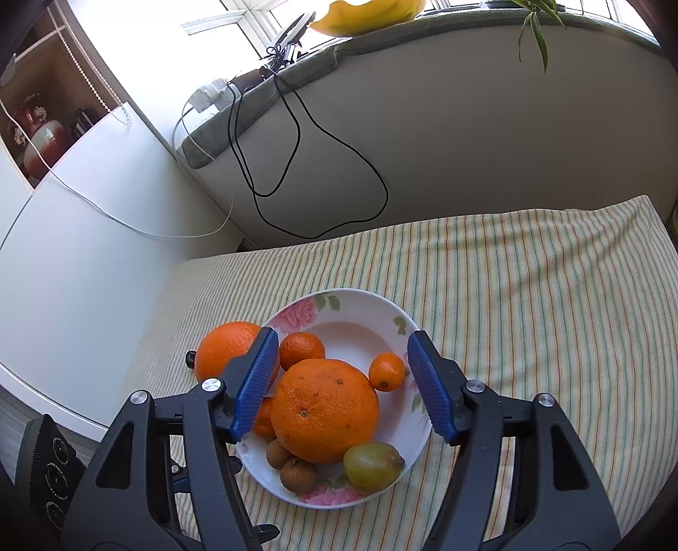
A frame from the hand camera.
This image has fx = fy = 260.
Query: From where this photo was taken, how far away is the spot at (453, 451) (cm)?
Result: The depth is 13.1 cm.
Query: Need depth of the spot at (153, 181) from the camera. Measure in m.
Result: Roughly 0.465 m from the viewpoint.
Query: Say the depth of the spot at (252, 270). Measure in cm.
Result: Around 35.6 cm.
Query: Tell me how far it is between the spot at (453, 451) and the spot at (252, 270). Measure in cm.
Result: Straight line: 32.4 cm.
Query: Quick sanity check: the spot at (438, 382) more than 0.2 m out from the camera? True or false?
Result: false
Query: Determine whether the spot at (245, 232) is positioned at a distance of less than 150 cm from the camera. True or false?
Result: true
